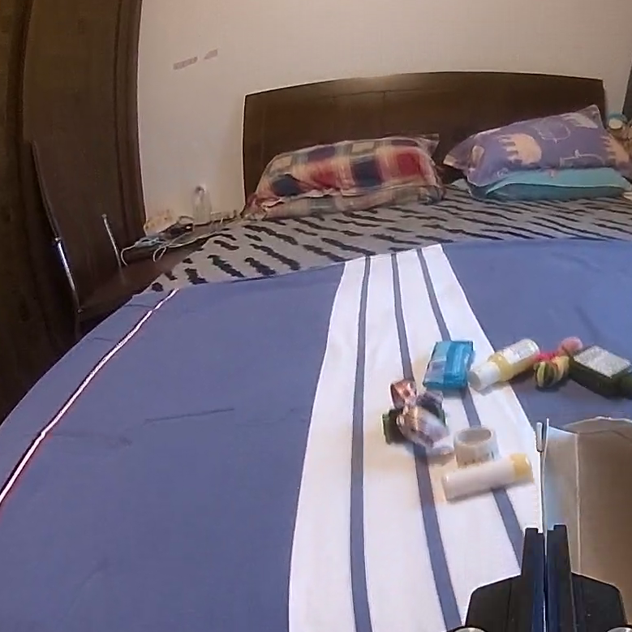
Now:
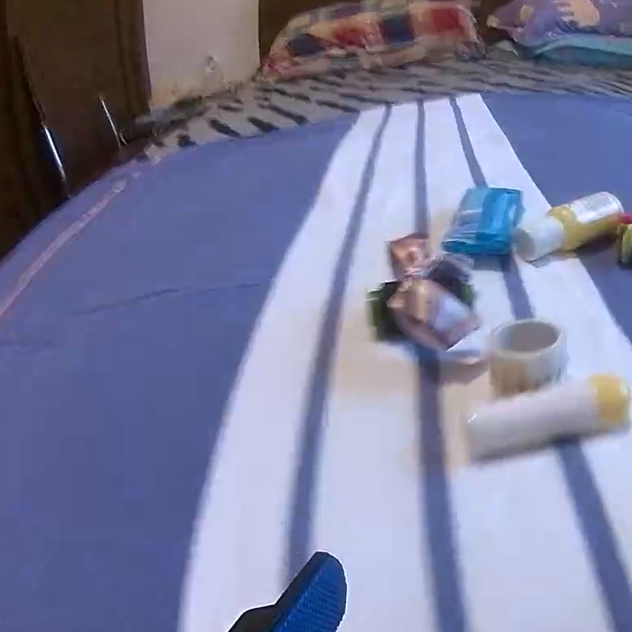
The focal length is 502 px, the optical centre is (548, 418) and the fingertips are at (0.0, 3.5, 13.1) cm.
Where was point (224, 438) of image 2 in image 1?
[297, 512]
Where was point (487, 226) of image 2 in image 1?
[450, 369]
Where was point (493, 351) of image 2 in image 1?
[456, 444]
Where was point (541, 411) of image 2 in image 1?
[483, 474]
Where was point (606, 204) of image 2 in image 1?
[527, 348]
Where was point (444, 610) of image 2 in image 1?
[441, 586]
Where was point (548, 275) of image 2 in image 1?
[490, 399]
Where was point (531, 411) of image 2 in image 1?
[478, 475]
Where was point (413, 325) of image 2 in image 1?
[411, 433]
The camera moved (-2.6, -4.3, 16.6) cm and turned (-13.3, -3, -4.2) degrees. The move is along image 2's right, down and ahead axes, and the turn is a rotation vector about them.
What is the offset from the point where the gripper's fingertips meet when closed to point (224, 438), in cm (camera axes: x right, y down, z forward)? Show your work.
Match in image 1: (297, 512)
Lens distortion: too large to triangulate
Estimated depth ≈ 19.1 cm
Right of the camera ≈ -14.6 cm
Down from the camera ≈ 0.9 cm
From the fingertips = (right, down, depth) - fingertips = (-14.6, 0.9, 19.1) - (0.0, 3.5, 13.1) = (-14.6, -2.6, 6.0) cm
Between the fingers? no
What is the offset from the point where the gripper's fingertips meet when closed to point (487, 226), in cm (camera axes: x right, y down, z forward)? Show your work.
Match in image 1: (450, 369)
Lens distortion: too large to triangulate
Estimated depth ≈ 29.7 cm
Right of the camera ≈ -3.9 cm
Down from the camera ≈ -12.0 cm
From the fingertips = (right, down, depth) - fingertips = (-3.9, -12.0, 29.7) - (0.0, 3.5, 13.1) = (-3.9, -15.5, 16.6) cm
Between the fingers? no
